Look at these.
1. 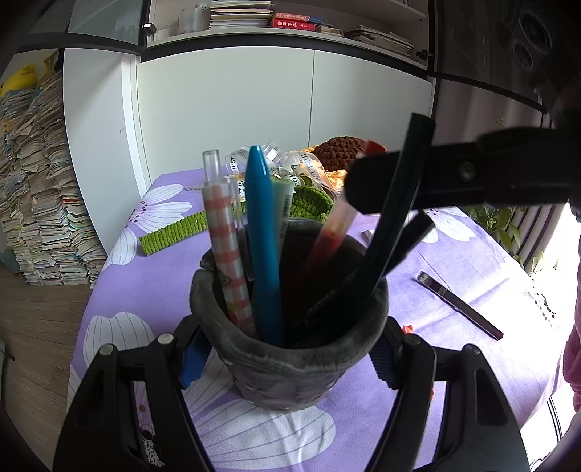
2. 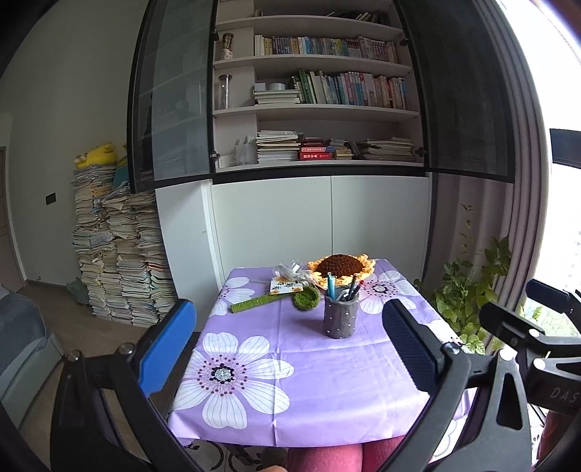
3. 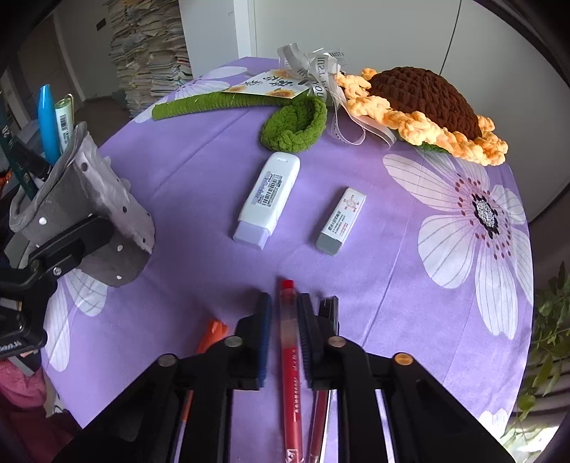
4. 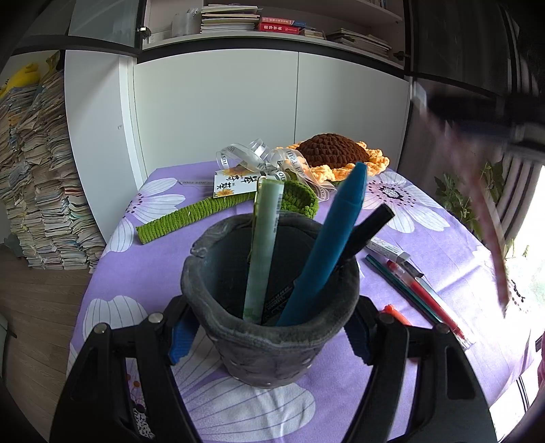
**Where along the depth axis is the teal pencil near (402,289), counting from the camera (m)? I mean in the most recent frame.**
0.177 m or so.

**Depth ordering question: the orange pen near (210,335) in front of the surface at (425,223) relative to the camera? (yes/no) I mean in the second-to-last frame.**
Yes

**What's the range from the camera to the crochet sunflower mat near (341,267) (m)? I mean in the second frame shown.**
Roughly 0.618 m from the viewpoint.

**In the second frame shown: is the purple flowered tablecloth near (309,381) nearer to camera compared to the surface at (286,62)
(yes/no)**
Yes

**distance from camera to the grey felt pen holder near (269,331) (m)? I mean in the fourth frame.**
Roughly 0.057 m from the viewpoint.

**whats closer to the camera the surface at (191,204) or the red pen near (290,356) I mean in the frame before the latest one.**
Should be the red pen near (290,356).

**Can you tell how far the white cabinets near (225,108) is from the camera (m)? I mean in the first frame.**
Approximately 0.539 m.

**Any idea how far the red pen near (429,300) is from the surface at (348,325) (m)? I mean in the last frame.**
Looks like 0.144 m.

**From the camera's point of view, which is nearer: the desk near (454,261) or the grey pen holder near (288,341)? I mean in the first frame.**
The grey pen holder is in front.

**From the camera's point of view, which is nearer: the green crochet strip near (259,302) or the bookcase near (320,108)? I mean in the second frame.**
The green crochet strip.

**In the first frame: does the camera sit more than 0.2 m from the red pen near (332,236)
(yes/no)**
No

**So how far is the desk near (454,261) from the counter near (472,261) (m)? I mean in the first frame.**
approx 0.039 m

